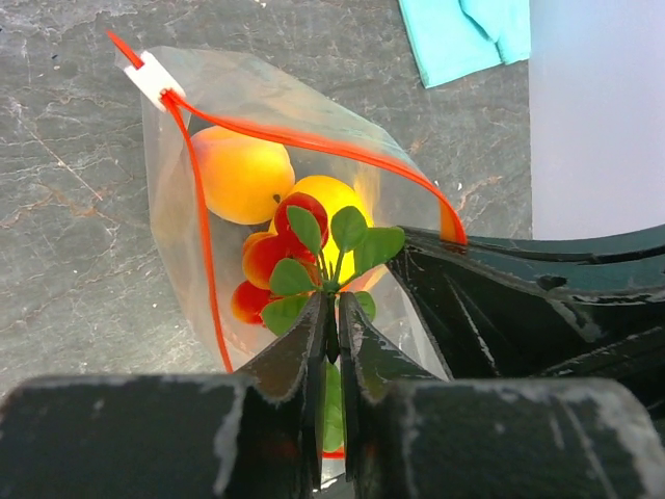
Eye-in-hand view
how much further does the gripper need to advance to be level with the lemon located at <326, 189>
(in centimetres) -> 13.9 cm
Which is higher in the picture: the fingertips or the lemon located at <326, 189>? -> The lemon located at <326, 189>
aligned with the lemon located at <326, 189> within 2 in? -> Nope
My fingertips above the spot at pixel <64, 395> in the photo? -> Yep
